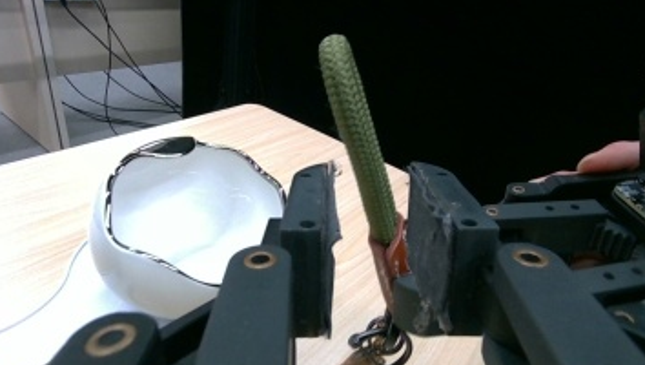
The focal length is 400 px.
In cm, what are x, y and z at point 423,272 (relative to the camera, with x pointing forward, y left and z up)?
(9.1, -2.3, -2.1)

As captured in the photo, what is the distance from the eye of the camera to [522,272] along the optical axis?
2.52 inches

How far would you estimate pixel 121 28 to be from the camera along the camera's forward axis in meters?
1.541

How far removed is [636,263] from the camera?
127mm

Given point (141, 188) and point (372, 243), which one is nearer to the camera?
point (372, 243)

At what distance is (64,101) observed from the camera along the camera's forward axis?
6.045 feet

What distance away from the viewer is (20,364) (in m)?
0.248

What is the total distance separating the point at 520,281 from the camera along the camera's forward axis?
0.203 ft

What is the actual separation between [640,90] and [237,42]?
112.5cm

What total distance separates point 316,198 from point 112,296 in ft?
0.879

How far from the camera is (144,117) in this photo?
186.1 cm

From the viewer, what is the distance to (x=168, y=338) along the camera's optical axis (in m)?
0.068

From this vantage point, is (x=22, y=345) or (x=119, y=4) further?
(x=119, y=4)

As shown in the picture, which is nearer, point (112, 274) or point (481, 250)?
point (481, 250)

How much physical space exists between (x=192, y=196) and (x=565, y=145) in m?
0.850

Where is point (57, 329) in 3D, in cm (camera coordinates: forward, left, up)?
(26.9, 17.3, -9.6)

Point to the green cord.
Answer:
(354, 123)

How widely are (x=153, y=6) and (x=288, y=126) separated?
131.3 centimetres
